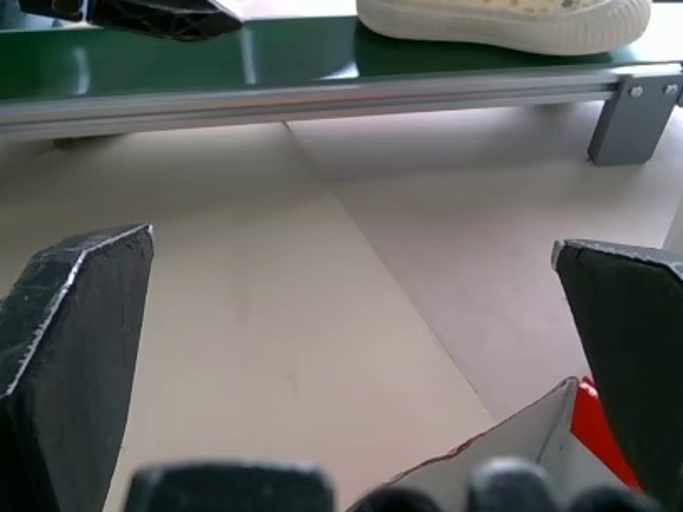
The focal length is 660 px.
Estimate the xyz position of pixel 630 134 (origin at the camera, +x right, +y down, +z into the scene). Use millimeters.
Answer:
(189, -80, 435)

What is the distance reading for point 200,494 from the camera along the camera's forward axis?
48mm

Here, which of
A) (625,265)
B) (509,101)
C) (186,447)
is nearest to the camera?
(625,265)

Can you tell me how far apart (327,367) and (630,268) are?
0.808 feet

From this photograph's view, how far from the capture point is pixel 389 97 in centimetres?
38.3

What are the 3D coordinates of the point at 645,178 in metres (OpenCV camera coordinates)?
(0.201, -0.052, 0.442)

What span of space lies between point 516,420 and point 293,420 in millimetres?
118

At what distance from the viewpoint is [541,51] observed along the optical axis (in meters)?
0.405

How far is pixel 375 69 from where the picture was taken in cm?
38.6

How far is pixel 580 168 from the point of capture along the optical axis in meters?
0.446

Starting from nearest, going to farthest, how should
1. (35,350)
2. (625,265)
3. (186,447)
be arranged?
(35,350) → (625,265) → (186,447)

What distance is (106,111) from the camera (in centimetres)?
35.2

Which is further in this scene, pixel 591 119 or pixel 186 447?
pixel 591 119

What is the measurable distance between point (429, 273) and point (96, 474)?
1.004ft

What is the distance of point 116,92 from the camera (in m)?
0.352

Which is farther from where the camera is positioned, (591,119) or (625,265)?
(591,119)

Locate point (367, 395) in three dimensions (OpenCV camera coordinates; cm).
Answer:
(1.2, 6.4, 31.1)

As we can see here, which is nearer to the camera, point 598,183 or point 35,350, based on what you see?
point 35,350

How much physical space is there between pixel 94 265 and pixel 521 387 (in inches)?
10.70

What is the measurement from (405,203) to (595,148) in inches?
5.45

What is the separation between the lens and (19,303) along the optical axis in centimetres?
6.7

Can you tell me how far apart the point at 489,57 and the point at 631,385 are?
35.2cm

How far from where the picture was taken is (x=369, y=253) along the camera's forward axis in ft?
1.241
